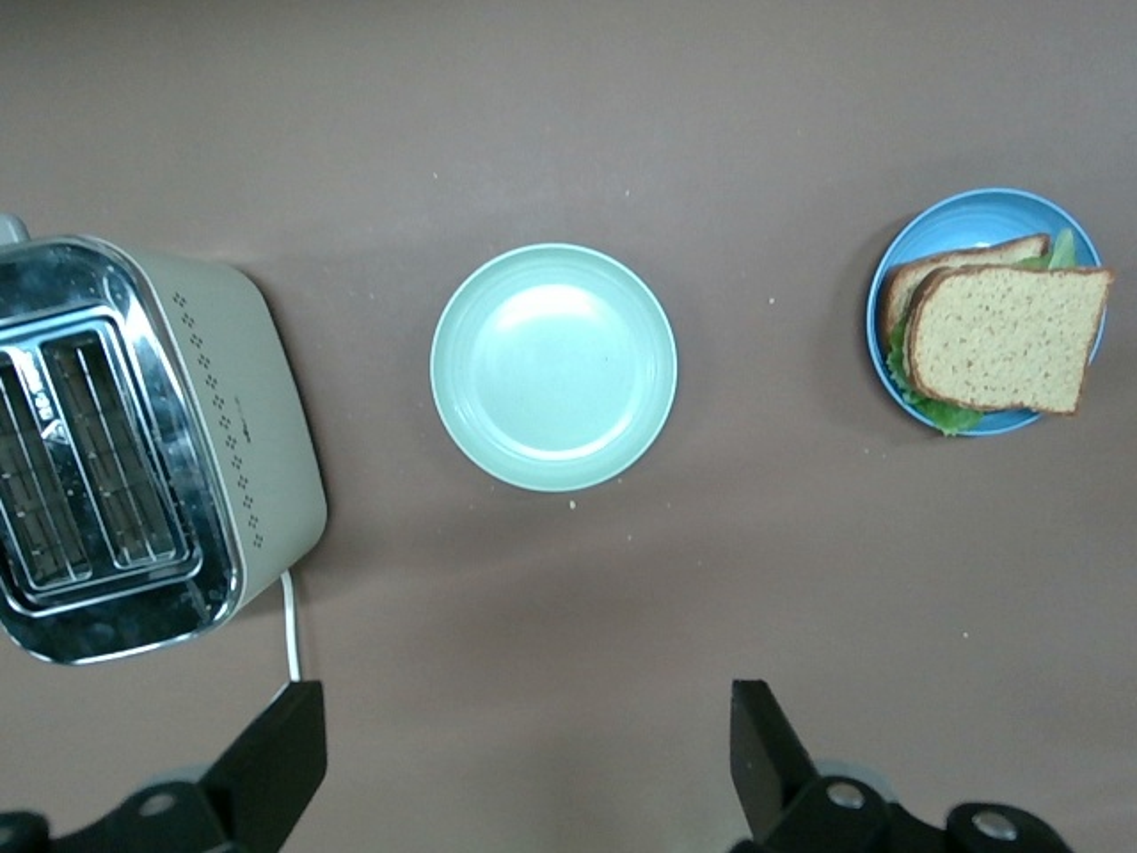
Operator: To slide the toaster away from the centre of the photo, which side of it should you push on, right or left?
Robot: right
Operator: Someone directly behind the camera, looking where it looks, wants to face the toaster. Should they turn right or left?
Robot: left
